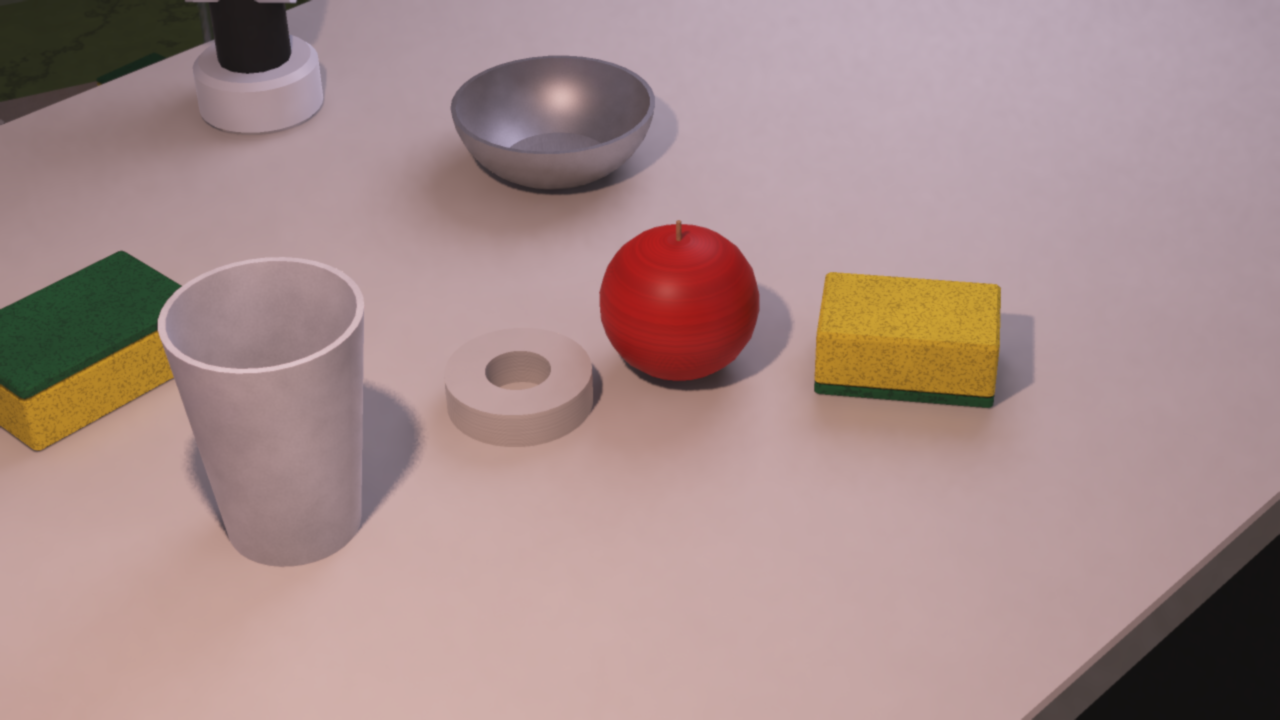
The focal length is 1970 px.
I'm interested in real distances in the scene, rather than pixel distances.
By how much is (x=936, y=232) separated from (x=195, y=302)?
1.395 feet

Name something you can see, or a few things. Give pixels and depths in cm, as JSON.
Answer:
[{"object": "sponge", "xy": [81, 348], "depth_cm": 93.6}, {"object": "bowl", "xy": [553, 119], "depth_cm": 116.6}]

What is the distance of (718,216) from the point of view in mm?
1093

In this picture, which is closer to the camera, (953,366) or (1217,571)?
(1217,571)

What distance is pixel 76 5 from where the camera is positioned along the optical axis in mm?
3311

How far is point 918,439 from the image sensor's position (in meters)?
0.929

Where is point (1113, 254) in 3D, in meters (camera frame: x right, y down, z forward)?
(0.254, -0.057, 1.055)

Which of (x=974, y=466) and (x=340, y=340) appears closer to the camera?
(x=340, y=340)

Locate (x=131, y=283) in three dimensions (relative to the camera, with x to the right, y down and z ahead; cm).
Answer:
(-25.3, -3.8, 98.0)

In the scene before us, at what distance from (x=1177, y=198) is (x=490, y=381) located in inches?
16.20

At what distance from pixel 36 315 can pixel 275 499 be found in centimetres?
20.3

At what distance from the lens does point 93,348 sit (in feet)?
3.069

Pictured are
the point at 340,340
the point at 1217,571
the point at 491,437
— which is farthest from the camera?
the point at 491,437

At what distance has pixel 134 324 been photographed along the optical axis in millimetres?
951

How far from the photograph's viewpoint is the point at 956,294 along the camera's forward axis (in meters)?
0.961

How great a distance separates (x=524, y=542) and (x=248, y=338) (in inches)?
5.97

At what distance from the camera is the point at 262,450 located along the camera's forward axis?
815mm

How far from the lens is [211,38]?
10.124ft
